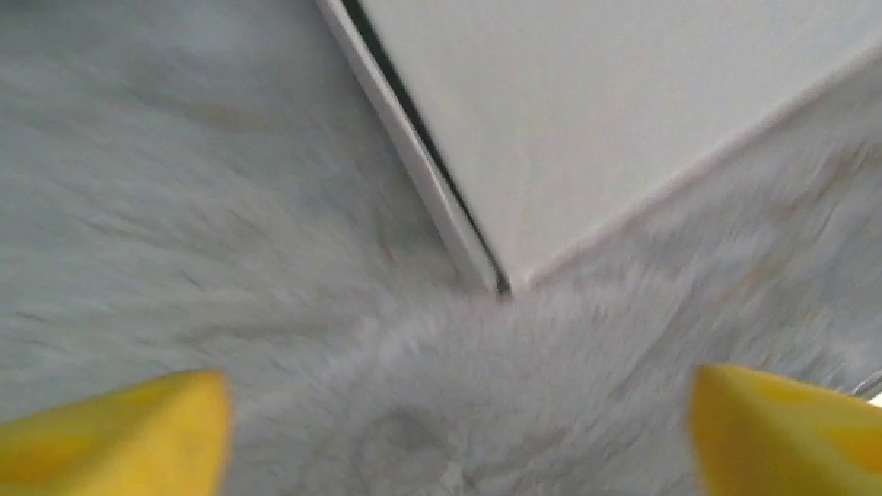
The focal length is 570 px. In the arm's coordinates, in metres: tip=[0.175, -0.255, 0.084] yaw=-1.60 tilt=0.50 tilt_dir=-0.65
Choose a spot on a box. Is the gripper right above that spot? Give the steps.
Box: at (570, 16)
Where the gripper would land: (378, 299)
Gap right in the picture ≈ 0.058 m
Gap up in the picture ≈ 0.081 m
Picture right, in the arm's axes = (cos(yaw), sin(yaw)) = (cos(-1.60), sin(-1.60)) = (-0.029, -1.000)
Picture up, in the arm's axes = (-sin(yaw), cos(yaw)) = (1.000, -0.029)
Move = gap right × picture right + gap up × picture up = 0.058 × (-0.029, -1.000) + 0.081 × (1.000, -0.029) = (0.079, -0.060) m
Goal = tip + move = (0.175, -0.255) + (0.079, -0.060) = (0.254, -0.315) m
Length of the move = √(0.079² + (-0.060)²) = 0.099 m
Lined up (within 0.02 m)? 0.099 ≥ 0.02, so no
